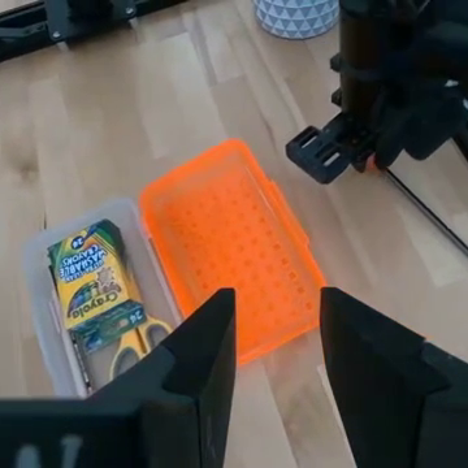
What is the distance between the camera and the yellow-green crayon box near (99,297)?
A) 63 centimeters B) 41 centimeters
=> B
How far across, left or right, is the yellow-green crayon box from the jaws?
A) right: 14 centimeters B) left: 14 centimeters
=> B
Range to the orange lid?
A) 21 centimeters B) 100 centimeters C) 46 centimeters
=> C
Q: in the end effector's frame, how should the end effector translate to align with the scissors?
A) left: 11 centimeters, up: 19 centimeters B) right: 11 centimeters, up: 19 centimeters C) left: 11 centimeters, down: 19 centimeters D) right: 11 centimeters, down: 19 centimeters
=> C
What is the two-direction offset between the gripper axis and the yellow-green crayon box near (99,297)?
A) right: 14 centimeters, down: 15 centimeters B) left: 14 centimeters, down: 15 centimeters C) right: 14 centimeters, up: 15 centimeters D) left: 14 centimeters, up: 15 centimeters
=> B
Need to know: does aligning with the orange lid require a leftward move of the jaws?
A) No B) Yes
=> B
